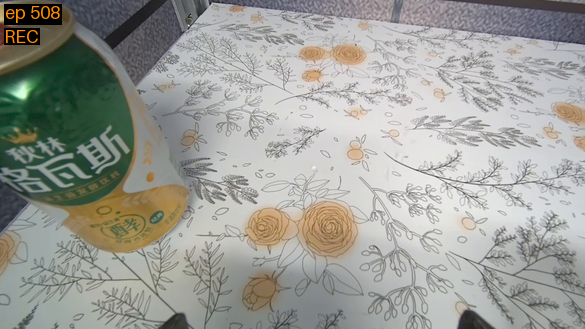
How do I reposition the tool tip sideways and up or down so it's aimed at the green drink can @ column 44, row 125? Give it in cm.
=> It needs 10 centimetres left and 6 centimetres up.
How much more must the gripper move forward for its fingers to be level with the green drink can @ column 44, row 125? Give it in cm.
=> Roughly 3 centimetres.
